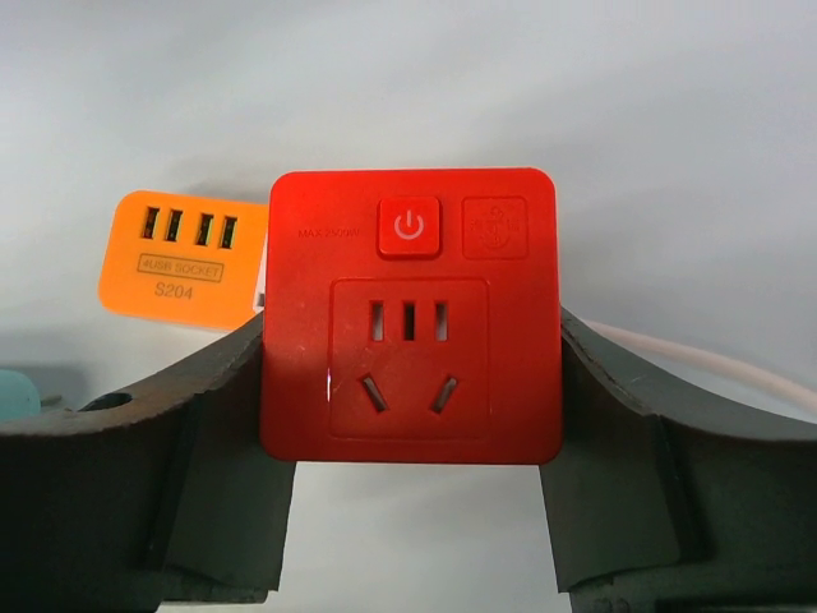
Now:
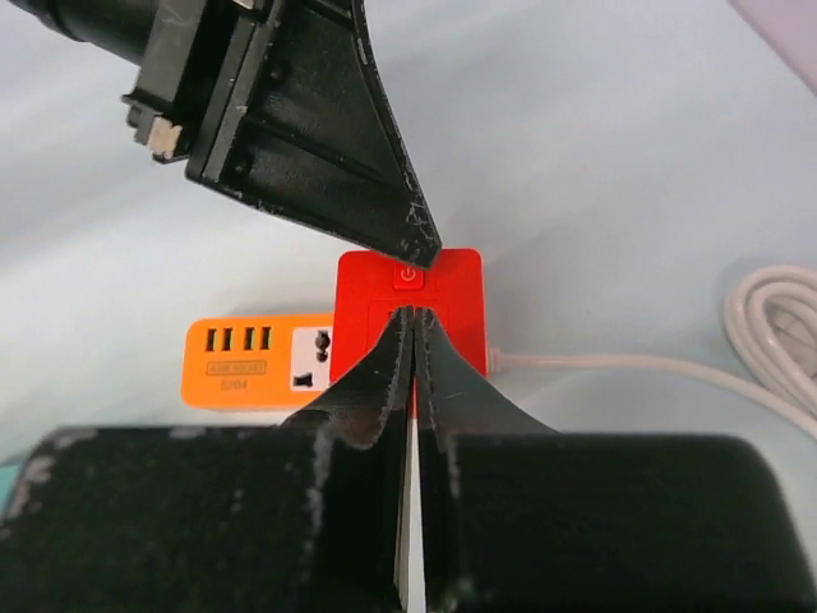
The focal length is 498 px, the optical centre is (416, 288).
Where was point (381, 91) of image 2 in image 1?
moved
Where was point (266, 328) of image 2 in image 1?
[230, 219]
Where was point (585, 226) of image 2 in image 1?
[683, 156]
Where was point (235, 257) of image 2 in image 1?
[206, 121]
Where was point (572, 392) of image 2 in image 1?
hidden
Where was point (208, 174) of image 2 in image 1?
moved
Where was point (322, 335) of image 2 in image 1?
hidden
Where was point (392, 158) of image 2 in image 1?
moved
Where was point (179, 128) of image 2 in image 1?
out of view
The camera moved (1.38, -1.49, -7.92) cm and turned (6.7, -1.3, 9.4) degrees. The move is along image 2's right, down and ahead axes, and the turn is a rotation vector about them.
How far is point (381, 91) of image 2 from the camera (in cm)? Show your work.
In image 1: it moved, so can't triangulate
Depth: about 16.5 cm
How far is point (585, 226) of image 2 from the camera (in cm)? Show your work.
In image 1: (683, 156)
Lens distortion: small
Without the rotation = (683, 156) rotated by (-6.7, 1.3, -9.4) degrees = (670, 174)
Disparity in x = 670 - 585 = 85 px
Pixels from centre = 670 - 416 = 254 px
Depth = (focal length * move right - pixels from centre * move ahead) / disparity = (498 * 1.38 - 254 * (-7.92)) / 85 = (687.24 - (-2011.68)) / 85 = 2698.92 / 85 = 31.8 cm
